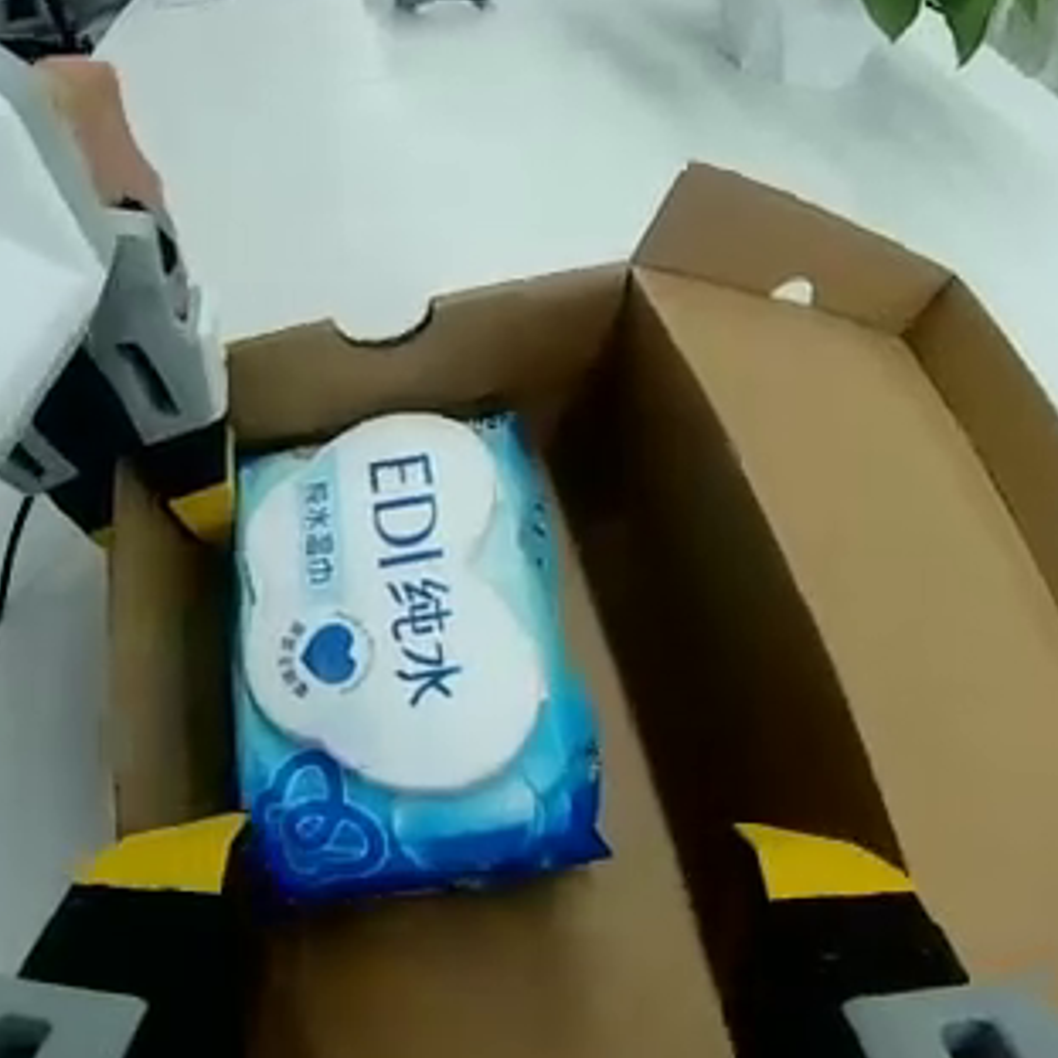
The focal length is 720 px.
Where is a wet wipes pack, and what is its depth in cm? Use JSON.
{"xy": [409, 709], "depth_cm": 16.3}
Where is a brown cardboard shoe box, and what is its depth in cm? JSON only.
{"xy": [865, 617], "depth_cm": 14.9}
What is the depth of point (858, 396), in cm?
21.0
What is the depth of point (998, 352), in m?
0.219
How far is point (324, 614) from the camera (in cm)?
17.7
